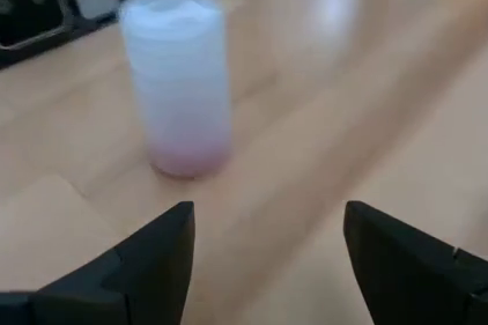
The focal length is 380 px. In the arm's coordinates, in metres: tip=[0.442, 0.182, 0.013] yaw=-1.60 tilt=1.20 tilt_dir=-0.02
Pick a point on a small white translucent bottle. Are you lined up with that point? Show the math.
Small white translucent bottle: at (174, 20)
Where the gripper would land if lowered vertically: (266, 255)
Error right in the picture ≈ -0.027 m
Error up in the picture ≈ 0.039 m
Picture right, in the arm's axes = (cos(yaw), sin(yaw)) = (cos(-1.60), sin(-1.60)) = (-0.029, -1.000)
Picture up, in the arm's axes = (-sin(yaw), cos(yaw)) = (1.000, -0.029)
Move = error right × picture right + error up × picture up = -0.027 × (-0.029, -1.000) + 0.039 × (1.000, -0.029) = (0.040, 0.026) m
Target = tip + move = (0.442, 0.182) + (0.040, 0.026) = (0.482, 0.208) m
Length of the move = √(0.040² + 0.026²) = 0.048 m
Lined up (within 0.02 m)? 0.048 ≥ 0.02, so no
